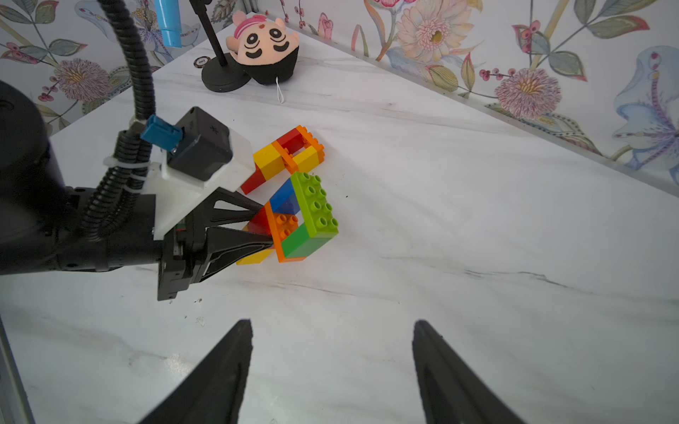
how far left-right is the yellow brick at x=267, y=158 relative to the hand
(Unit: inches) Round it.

4 inches left

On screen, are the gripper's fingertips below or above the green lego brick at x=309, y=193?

below

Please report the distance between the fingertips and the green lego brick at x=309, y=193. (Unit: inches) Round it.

5 inches

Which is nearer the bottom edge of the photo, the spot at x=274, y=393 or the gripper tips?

the spot at x=274, y=393

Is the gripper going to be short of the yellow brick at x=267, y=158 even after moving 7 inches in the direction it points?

yes

